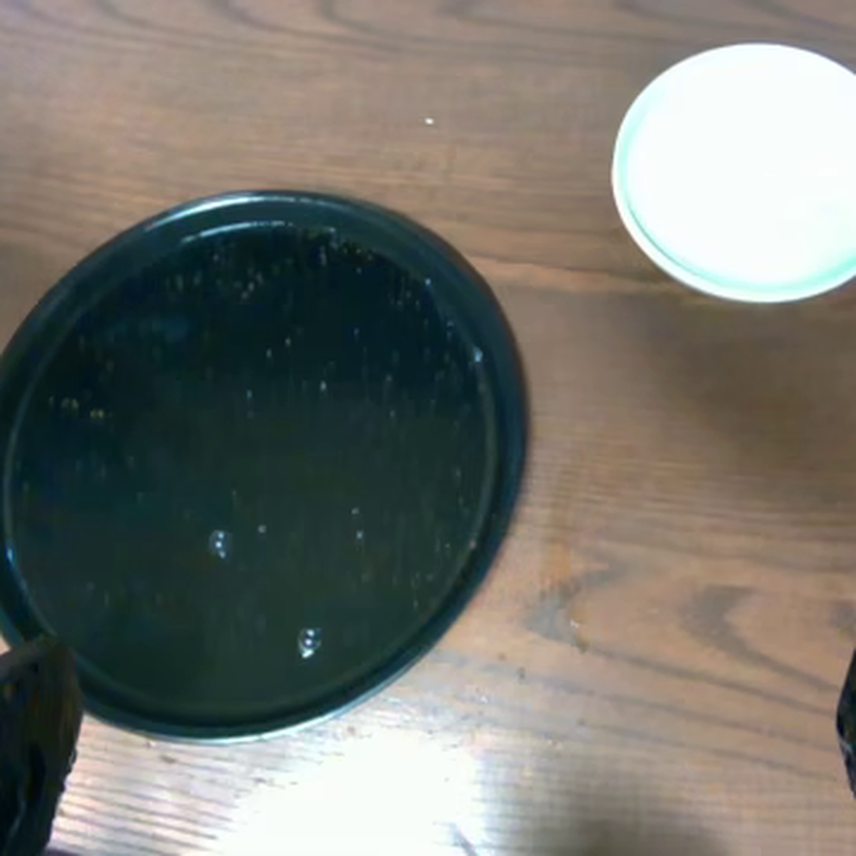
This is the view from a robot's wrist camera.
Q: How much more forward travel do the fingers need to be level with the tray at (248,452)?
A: 376 mm.
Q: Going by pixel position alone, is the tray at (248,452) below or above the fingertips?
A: Above.
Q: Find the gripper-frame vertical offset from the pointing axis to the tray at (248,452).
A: 154 mm down.
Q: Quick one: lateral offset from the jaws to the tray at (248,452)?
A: 133 mm to the left.
